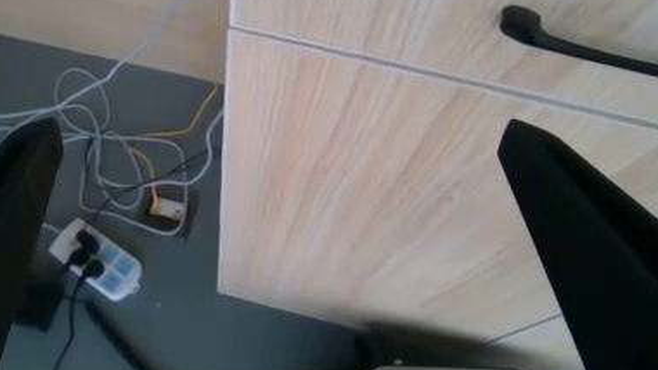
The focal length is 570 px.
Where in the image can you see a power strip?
(104,255)

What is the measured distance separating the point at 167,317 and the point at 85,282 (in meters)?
0.154

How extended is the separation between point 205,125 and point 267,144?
25.42 inches

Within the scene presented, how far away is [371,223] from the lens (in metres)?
0.622

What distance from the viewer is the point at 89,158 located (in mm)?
1049

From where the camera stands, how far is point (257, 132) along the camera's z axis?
490 mm

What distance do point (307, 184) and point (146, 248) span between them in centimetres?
56.9

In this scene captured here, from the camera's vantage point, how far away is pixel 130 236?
1.026 meters

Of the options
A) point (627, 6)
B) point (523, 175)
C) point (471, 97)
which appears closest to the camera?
point (523, 175)

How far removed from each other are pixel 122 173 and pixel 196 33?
0.974 feet

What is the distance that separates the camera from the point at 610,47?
0.349 m

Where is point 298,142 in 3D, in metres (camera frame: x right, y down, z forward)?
(-0.026, -0.036, 0.495)

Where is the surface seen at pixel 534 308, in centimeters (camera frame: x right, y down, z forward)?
(24.7, 15.0, 76.0)

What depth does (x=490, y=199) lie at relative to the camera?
532 millimetres

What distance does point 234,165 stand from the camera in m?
0.551

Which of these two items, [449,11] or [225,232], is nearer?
[449,11]

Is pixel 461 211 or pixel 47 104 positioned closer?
pixel 461 211

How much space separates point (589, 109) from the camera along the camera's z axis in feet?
1.320
